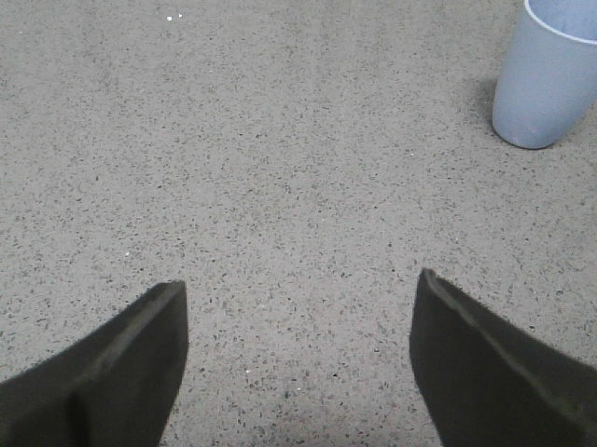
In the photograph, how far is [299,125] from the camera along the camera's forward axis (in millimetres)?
386

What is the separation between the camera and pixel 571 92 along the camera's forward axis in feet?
1.038

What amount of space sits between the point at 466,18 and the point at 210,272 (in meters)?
0.390

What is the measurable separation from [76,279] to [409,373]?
211 millimetres

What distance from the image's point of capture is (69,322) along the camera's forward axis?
276 mm

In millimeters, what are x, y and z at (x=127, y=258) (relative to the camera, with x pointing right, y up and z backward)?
(-114, -37, -304)

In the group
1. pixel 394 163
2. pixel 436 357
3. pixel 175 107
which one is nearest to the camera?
pixel 436 357

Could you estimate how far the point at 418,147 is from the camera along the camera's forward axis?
37.2 centimetres

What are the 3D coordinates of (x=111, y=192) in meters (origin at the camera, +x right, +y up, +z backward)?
(-0.138, 0.008, -0.338)

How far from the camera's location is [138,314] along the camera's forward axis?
94mm

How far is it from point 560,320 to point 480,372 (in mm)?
239

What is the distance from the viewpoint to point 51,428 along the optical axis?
0.205ft

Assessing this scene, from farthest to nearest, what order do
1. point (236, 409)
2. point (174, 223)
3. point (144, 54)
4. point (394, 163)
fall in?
point (144, 54), point (394, 163), point (174, 223), point (236, 409)

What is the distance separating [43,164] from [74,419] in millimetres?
337

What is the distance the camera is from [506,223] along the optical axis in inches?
12.85

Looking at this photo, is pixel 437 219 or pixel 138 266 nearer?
pixel 138 266

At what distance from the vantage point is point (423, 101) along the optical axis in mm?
407

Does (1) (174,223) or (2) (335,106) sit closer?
(1) (174,223)

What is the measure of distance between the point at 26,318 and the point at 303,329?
16.7cm

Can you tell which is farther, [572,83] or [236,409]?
[572,83]

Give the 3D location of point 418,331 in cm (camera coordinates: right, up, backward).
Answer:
(2.9, -3.1, -11.2)

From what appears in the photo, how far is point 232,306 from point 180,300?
7.02 inches

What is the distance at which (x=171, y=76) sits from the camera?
423 millimetres
